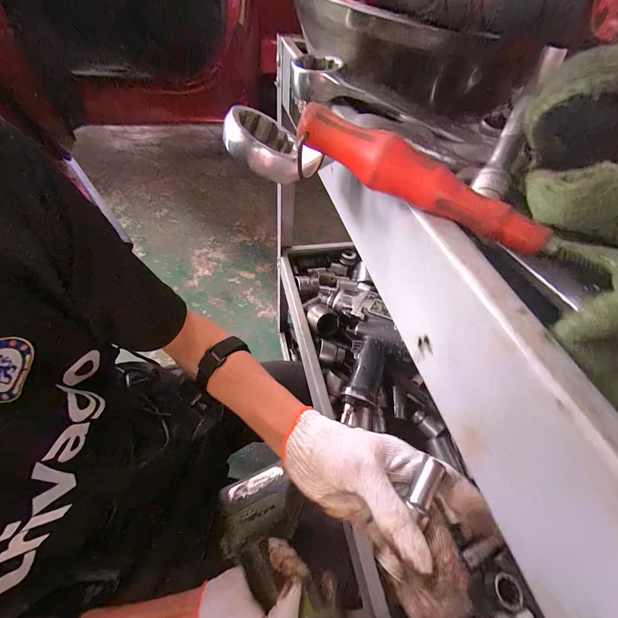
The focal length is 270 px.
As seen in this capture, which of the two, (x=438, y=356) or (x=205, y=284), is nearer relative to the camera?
(x=438, y=356)

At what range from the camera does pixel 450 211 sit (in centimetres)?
11.7

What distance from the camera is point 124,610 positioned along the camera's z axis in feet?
0.898

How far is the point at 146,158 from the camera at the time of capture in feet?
4.909

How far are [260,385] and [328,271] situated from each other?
14.20 inches

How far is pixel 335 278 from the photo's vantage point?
58.0 cm

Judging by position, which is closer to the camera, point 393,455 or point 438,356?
point 438,356

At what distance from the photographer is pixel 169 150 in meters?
1.519

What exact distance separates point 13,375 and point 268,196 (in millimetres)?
1285

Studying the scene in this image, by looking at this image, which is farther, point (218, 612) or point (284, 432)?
point (218, 612)

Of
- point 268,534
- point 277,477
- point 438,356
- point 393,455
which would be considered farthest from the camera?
point 277,477

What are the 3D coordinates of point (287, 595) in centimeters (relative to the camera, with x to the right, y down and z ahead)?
(-2.2, 28.8, 26.9)

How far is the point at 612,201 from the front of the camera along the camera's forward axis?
0.103m

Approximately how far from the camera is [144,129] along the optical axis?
4.906 feet

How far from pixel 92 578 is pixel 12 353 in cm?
27.1

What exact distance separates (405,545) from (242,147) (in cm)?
26.0

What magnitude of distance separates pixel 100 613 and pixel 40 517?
0.484ft

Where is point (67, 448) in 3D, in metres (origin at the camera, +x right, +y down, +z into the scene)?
(-0.217, 0.125, 0.240)

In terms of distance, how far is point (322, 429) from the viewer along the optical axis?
0.227 metres

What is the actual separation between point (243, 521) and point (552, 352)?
1.300 feet

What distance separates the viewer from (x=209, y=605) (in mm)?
279

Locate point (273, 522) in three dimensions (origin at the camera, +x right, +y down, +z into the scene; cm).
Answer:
(-4.6, 27.3, 34.3)

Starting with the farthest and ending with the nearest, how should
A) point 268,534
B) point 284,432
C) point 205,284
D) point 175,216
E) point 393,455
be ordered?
1. point 175,216
2. point 205,284
3. point 268,534
4. point 284,432
5. point 393,455
